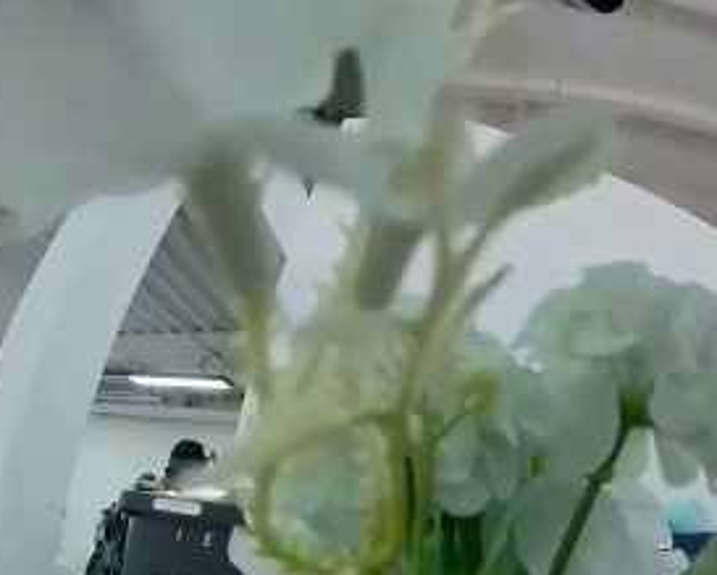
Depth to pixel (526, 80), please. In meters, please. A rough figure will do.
4.9

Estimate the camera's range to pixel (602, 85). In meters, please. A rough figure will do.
4.6

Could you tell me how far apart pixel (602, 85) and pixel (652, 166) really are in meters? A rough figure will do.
1.6

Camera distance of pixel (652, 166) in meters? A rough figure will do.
5.1

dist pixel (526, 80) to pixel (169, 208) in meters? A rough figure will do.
5.0

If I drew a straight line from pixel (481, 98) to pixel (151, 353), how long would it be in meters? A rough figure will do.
5.0

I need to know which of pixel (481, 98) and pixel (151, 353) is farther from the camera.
pixel (481, 98)

